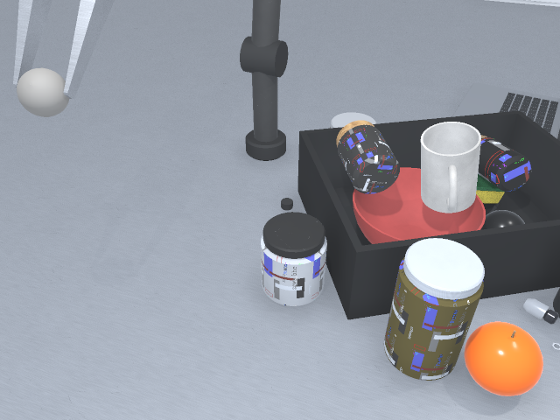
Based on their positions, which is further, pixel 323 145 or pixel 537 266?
pixel 323 145

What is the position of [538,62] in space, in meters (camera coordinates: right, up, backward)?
(0.732, 0.418, -1.369)

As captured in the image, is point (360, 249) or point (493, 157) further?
point (493, 157)

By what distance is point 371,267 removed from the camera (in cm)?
58.2

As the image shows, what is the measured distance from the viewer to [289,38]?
1537 mm

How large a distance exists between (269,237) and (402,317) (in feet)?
0.620

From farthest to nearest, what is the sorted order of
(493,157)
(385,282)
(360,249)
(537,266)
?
(493,157) → (537,266) → (385,282) → (360,249)

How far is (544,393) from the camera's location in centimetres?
55.1

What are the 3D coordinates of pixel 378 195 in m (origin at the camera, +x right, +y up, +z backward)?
(0.160, 0.023, -0.784)

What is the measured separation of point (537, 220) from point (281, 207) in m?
0.423

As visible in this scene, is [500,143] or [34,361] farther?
[500,143]

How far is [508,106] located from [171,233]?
0.826 meters

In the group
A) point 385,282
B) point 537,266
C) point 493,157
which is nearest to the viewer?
point 385,282

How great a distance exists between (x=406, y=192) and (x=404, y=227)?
0.062 metres

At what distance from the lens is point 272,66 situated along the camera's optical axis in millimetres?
830

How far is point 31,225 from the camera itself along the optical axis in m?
0.790

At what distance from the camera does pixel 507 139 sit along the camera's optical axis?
34.52 inches

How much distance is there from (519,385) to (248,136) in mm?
637

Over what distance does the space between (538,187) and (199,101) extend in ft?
2.482

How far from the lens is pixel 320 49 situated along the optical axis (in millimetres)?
1453

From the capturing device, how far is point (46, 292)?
673mm

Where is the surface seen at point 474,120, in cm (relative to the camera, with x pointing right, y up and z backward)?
(33.7, 15.5, -83.8)

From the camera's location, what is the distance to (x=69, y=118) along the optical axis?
3.585 feet
